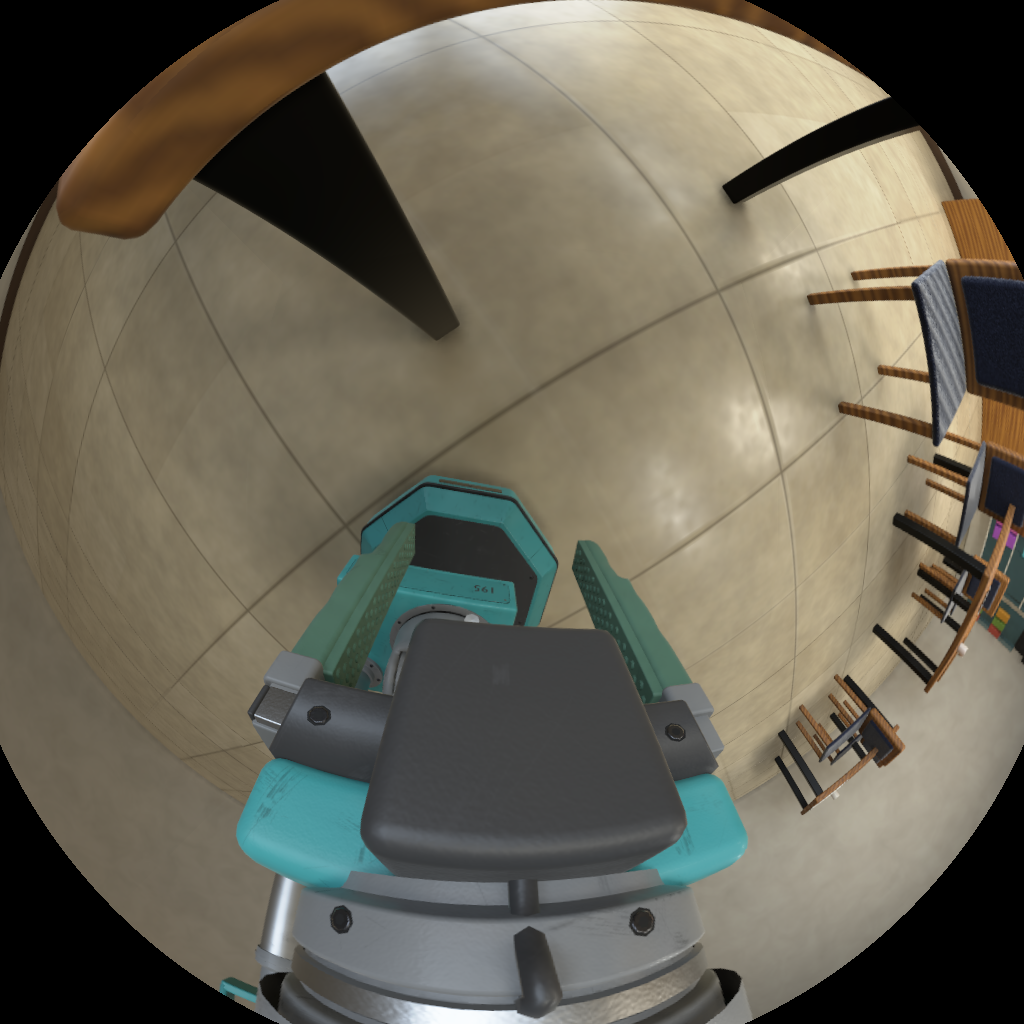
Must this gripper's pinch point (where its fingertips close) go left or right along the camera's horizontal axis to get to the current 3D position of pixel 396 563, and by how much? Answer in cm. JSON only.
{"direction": "left", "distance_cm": 3.7}

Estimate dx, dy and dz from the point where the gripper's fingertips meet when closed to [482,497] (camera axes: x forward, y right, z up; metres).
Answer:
(0.533, -0.053, 0.047)

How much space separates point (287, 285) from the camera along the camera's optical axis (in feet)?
1.933

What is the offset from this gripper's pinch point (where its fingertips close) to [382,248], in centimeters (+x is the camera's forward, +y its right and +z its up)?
(3.9, -9.9, 23.5)

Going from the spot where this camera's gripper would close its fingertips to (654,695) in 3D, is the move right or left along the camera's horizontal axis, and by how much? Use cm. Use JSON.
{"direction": "right", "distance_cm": 4.5}

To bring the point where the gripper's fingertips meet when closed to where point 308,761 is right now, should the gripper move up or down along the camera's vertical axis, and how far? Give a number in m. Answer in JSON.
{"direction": "down", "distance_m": 0.023}

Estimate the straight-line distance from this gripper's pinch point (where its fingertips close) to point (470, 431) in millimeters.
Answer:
645

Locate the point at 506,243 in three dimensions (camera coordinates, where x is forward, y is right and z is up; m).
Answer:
(0.610, -0.013, 0.618)

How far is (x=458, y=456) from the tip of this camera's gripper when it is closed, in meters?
0.653

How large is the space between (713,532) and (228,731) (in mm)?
2760

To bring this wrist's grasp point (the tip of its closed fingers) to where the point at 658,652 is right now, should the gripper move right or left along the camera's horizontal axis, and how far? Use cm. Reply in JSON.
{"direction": "right", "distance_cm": 5.2}

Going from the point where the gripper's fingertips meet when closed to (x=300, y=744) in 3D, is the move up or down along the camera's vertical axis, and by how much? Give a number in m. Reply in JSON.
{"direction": "down", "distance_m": 0.021}

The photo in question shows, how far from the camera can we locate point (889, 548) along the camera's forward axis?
108.9 cm

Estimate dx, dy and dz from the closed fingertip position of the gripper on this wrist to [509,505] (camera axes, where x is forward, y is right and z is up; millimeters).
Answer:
(538, 3, 31)

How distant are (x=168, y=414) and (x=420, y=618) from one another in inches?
43.07

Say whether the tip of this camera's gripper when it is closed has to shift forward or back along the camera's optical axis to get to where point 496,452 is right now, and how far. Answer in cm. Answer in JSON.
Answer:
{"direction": "forward", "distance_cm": 62.7}

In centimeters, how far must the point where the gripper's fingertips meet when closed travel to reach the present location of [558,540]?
73.7

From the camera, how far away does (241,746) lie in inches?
52.51

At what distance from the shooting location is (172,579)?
0.865m

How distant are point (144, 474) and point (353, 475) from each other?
95.0 centimetres
